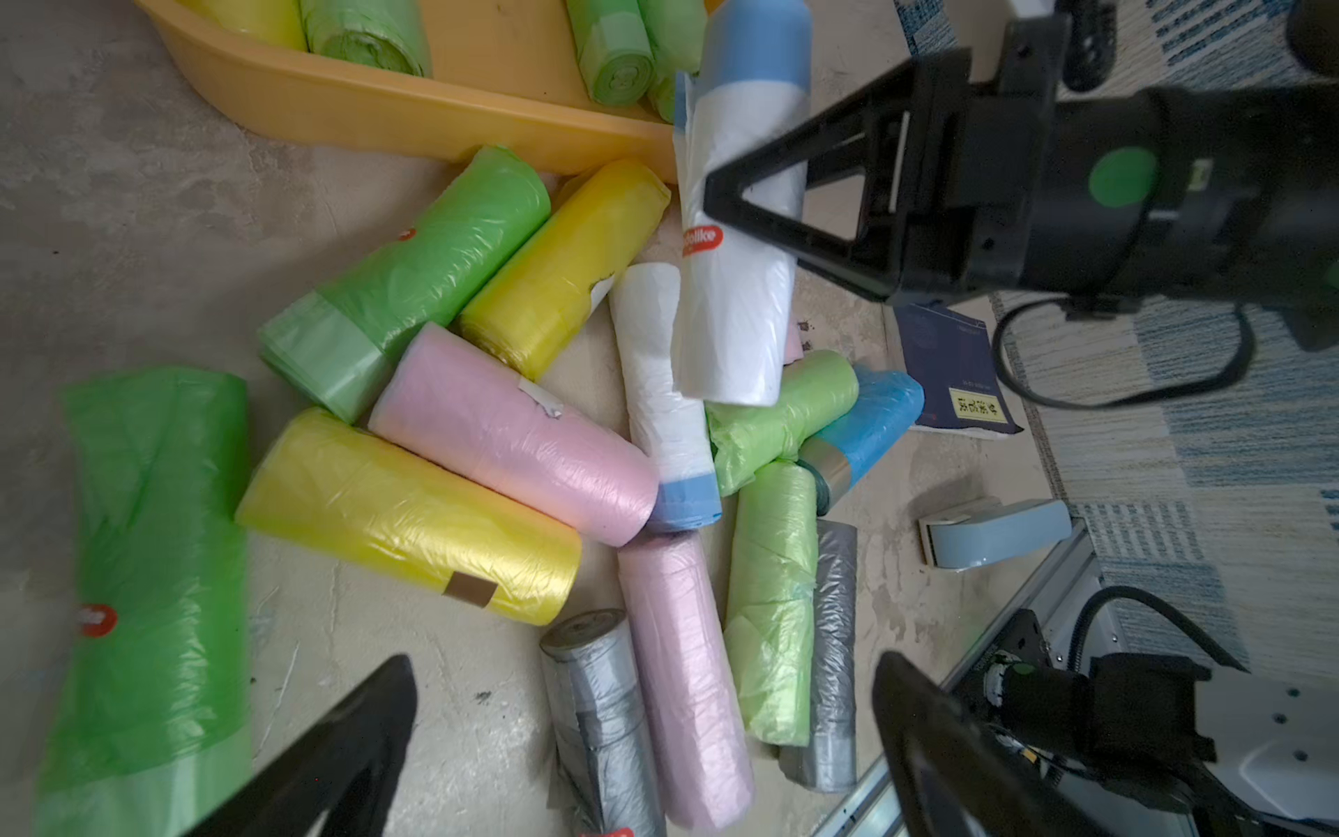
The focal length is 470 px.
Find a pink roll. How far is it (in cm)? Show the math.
Pixel: (457, 411)
Endpoints: (395, 373), (649, 515)
Span in pixels = √((649 - 395)² + (515 - 373)²) = 291 px
Real span ≈ 12.7 cm
Distance = focal length × real span / span in pixels = 470 × 12.7 / 291 = 20.5 cm
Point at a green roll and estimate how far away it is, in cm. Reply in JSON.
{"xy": [341, 335], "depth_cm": 18.7}
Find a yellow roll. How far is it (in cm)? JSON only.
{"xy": [346, 495], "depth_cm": 17.2}
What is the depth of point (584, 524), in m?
0.227
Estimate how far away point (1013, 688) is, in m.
0.396
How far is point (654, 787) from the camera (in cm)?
22.1
